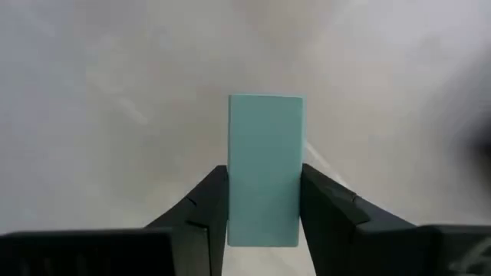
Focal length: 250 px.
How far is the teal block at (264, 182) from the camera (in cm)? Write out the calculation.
Actual span ~ 5.7 cm
Edges: (264, 246), (266, 95)
Span in the image = sqrt((266 - 264)**2 + (246 - 95)**2) = 151 px
Depth = focal length * actual span / span in the image = 250 * 5.7 / 151 = 9.4 cm
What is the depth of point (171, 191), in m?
0.16
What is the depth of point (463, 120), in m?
0.17
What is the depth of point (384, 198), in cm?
17.4
